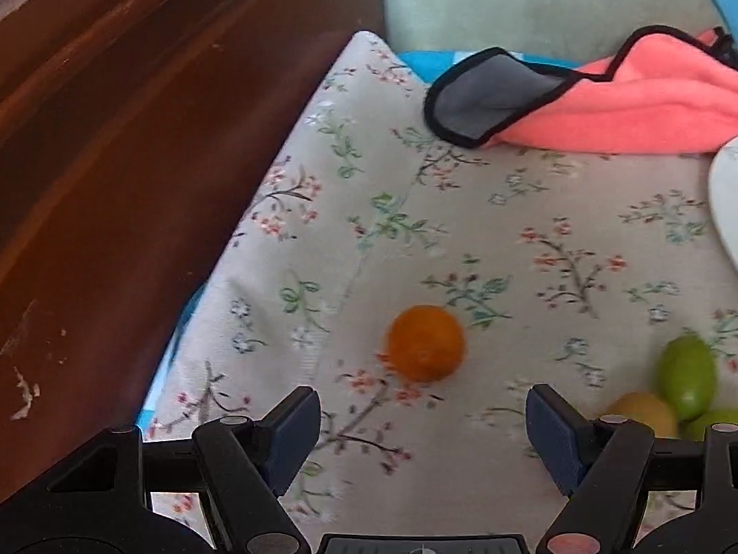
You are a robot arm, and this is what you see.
**Question:** 1 centimeter wide hole, the lone tangerine pass or not
A. Yes B. No
**Answer:** B

**Question:** Tell me the distance between the camera and the floral tablecloth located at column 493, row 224.
A. 26.6 centimeters B. 15.9 centimeters
**Answer:** A

